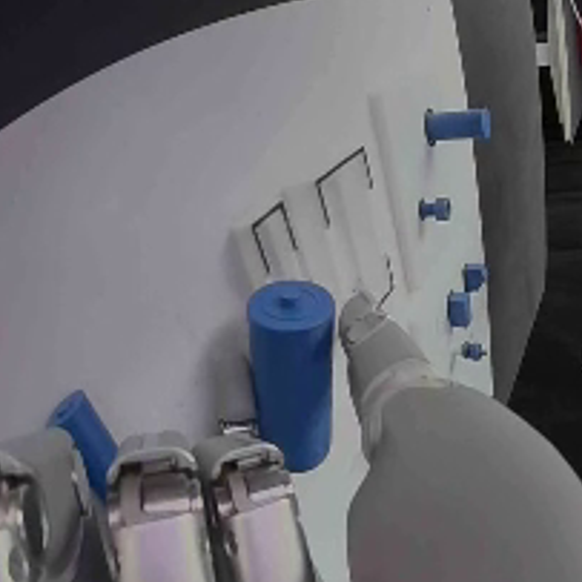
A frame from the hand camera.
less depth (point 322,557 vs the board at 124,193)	The board at 124,193
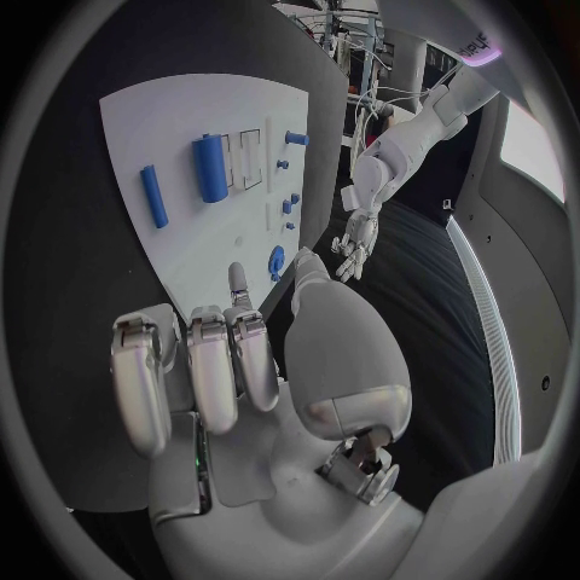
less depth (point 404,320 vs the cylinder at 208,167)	The cylinder at 208,167
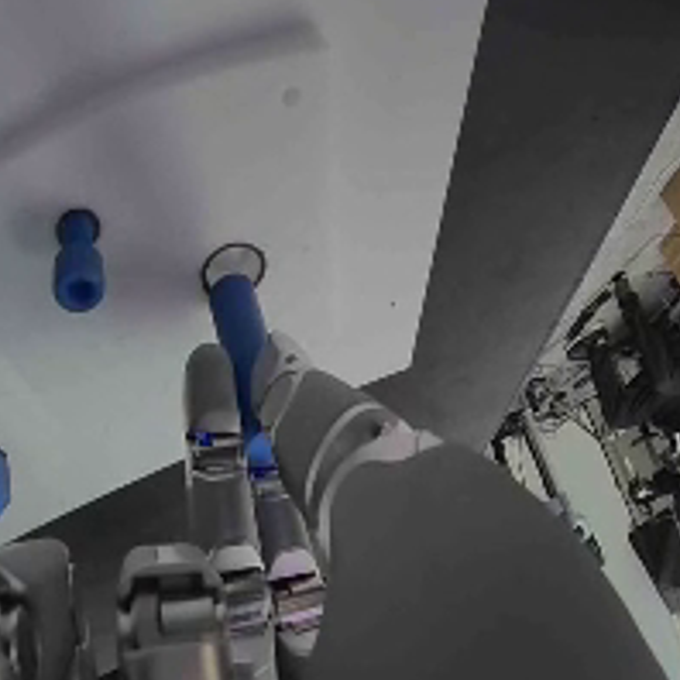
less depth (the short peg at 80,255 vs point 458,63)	The short peg at 80,255
